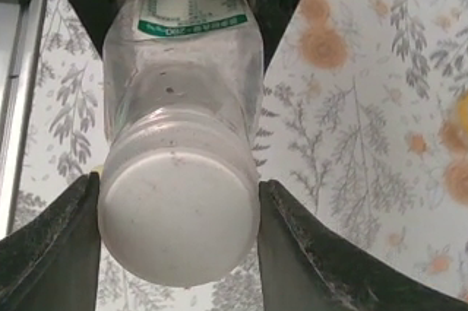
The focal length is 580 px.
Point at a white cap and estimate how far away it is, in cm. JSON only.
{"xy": [177, 200], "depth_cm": 13.6}
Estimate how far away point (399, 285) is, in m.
0.080
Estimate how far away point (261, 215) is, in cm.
14.2
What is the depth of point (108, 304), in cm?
43.0
